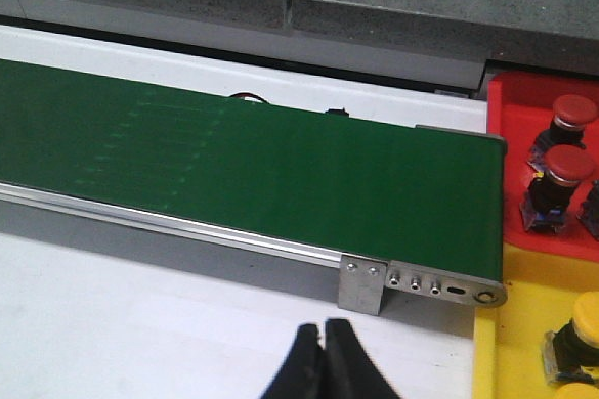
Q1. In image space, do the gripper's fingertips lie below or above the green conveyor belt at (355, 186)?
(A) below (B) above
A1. (A) below

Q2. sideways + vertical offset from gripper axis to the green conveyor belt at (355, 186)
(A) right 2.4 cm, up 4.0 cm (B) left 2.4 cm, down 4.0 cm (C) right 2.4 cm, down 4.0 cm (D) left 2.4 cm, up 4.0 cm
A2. (C) right 2.4 cm, down 4.0 cm

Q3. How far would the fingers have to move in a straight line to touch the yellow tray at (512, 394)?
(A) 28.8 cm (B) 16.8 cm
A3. (A) 28.8 cm

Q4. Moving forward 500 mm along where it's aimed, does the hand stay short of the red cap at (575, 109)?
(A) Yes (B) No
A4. (B) No

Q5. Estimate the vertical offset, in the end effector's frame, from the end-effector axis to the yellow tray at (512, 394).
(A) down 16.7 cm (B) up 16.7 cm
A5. (A) down 16.7 cm

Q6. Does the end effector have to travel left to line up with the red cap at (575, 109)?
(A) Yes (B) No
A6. (B) No

